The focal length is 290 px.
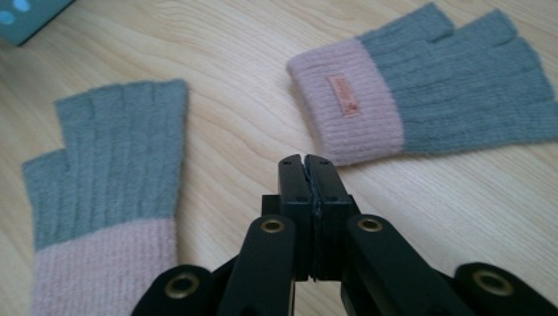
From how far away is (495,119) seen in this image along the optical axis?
0.17 m

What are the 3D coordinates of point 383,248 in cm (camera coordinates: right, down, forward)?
(2.3, 2.0, 6.3)

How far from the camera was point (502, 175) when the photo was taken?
0.17 m

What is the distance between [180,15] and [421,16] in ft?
0.60

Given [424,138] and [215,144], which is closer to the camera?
[424,138]

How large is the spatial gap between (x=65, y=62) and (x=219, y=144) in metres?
0.15

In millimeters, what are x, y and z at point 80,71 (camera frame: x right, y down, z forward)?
(-152, -67, 219)

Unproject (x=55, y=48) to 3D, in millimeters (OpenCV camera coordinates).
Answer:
(-180, -90, 230)

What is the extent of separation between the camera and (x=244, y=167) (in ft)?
0.60

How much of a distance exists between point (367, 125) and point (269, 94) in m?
0.07

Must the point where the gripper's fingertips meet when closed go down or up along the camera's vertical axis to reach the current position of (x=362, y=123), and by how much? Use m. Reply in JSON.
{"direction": "up", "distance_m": 0.030}

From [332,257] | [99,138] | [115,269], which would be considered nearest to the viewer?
[332,257]

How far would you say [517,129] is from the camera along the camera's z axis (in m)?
0.17

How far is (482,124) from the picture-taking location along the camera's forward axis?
0.17 m

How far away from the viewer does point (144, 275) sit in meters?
0.17

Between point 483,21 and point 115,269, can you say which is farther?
point 483,21

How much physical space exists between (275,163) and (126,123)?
10.4 cm

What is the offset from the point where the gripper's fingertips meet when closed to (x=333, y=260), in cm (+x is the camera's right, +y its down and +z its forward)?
(0.6, 1.9, -3.4)

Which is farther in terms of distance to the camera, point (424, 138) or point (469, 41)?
point (469, 41)

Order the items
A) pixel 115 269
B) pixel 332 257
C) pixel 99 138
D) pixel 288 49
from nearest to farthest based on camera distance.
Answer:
pixel 332 257
pixel 115 269
pixel 99 138
pixel 288 49

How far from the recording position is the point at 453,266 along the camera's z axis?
6.13 inches

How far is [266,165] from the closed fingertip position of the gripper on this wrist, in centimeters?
7.2

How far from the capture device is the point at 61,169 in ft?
0.60

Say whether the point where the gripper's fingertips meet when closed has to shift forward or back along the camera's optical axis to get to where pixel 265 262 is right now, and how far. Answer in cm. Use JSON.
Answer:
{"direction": "back", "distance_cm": 5.3}

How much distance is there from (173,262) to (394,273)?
5.64 inches

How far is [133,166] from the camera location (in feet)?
0.59
